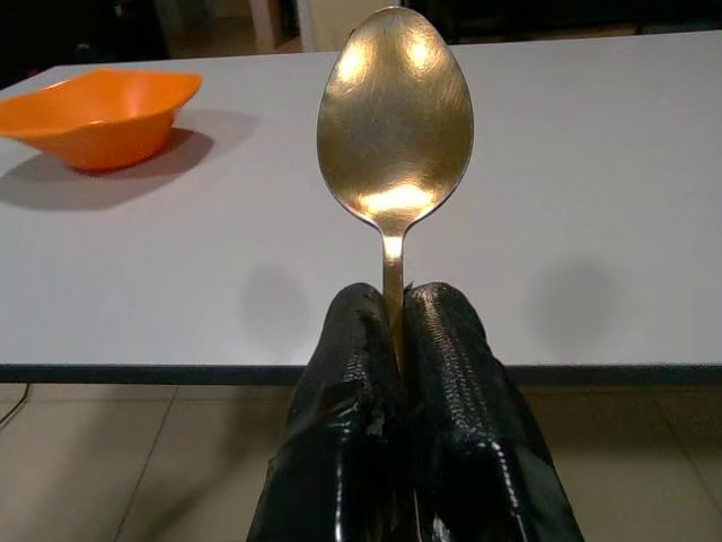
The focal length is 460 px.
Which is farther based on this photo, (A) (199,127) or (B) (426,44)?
(A) (199,127)

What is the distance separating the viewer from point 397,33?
11.5 cm

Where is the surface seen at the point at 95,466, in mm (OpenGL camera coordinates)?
(-505, -375, -847)

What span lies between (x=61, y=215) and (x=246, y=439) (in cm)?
64.5

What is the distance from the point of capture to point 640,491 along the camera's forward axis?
79.0 cm

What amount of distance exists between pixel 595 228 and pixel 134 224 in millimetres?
317

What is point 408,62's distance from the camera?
0.12m

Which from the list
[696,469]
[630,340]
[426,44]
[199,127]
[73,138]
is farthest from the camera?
[696,469]

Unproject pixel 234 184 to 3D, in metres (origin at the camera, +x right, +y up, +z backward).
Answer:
(-0.108, 0.067, -0.375)

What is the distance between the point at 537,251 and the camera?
274mm

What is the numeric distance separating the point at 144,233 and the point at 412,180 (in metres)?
0.27

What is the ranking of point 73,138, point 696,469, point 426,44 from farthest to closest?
point 696,469, point 73,138, point 426,44

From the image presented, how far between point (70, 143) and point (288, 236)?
21.1 centimetres

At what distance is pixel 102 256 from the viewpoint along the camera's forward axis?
0.30 meters

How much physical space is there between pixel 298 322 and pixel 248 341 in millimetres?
27

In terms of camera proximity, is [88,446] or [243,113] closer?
[243,113]

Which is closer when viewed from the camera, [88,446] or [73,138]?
[73,138]

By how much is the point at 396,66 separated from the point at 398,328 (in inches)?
2.60

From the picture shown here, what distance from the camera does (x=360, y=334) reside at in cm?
7.4

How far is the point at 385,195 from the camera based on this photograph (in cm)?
11.7

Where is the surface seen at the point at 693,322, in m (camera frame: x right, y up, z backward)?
(0.160, -0.027, -0.223)

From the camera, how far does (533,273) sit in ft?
0.85

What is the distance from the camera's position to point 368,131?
0.384ft
